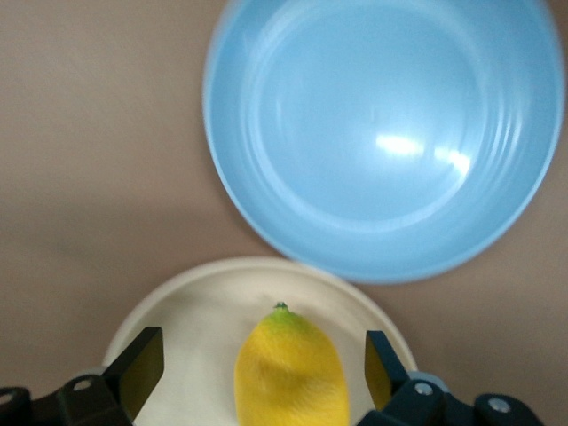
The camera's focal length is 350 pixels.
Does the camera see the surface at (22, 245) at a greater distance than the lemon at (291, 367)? yes
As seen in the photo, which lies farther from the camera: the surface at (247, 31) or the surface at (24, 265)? the surface at (24, 265)
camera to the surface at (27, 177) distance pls 22.2 cm
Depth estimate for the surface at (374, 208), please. 20.8 cm
